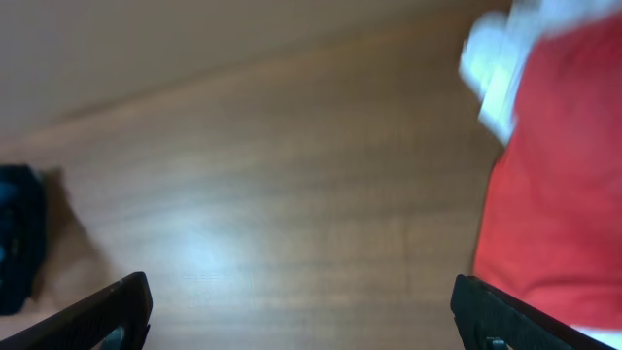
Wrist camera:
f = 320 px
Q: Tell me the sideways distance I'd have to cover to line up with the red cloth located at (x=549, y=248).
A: 25.8 centimeters right
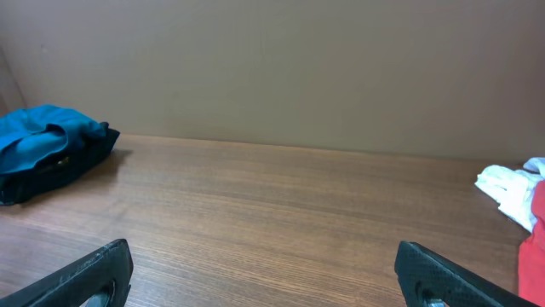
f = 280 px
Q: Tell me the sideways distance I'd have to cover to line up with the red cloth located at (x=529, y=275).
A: 28.2 centimeters right
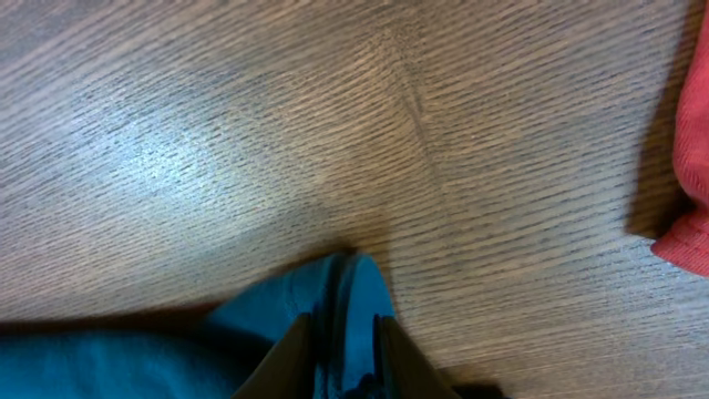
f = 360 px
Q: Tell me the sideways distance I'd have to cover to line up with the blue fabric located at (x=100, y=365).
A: 12.5 centimeters left
